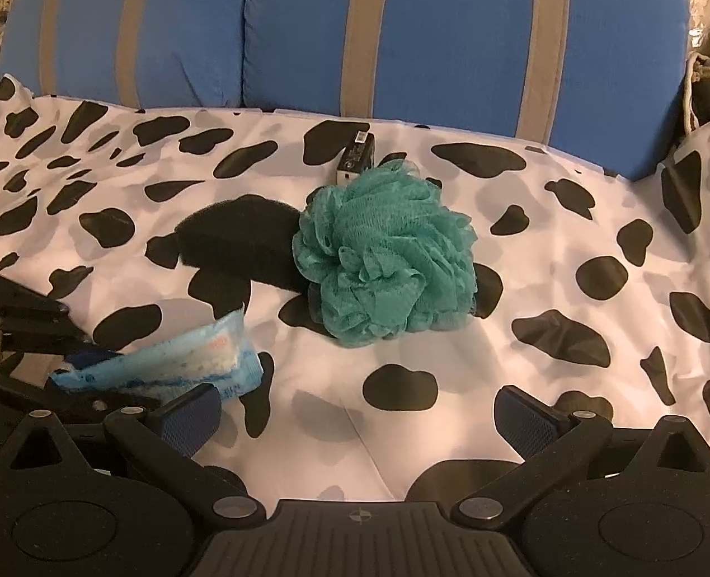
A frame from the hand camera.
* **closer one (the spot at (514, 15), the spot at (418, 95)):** The spot at (514, 15)
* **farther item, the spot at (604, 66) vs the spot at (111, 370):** The spot at (604, 66)
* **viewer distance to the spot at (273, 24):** 18.7 inches
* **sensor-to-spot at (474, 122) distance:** 18.4 inches
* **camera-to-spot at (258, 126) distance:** 20.7 inches
